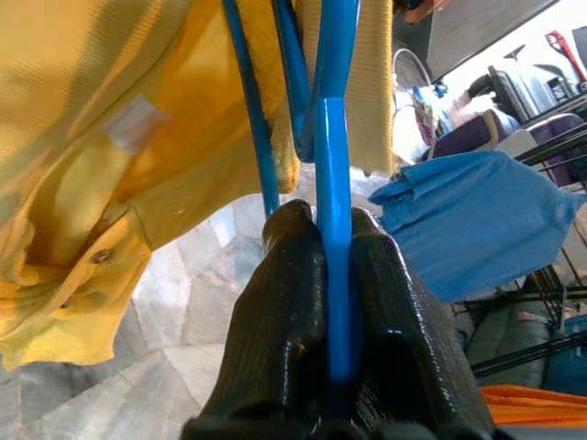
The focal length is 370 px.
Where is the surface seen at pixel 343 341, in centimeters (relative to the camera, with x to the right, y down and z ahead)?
(0.9, 2.2, 6.6)

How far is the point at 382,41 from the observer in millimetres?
97

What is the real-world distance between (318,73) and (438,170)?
591mm

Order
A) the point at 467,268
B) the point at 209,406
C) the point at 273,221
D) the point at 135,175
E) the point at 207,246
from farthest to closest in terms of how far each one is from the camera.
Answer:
1. the point at 207,246
2. the point at 467,268
3. the point at 135,175
4. the point at 273,221
5. the point at 209,406

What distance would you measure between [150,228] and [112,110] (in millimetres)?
78

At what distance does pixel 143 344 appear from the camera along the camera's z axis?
2.715ft

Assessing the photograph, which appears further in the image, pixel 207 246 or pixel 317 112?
pixel 207 246

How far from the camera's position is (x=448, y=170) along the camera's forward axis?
0.61 m

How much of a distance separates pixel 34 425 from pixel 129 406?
0.16 m

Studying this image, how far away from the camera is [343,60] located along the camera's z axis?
3.05 inches

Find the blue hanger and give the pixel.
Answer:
(334,238)

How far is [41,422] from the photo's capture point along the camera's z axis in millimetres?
669

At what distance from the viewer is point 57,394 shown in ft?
2.30

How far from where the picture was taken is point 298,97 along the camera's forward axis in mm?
112

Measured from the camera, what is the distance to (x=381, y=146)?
0.401 feet

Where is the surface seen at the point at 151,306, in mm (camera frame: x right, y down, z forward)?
(-331, 213, 867)

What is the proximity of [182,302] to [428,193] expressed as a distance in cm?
63.1

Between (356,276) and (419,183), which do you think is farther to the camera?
(419,183)
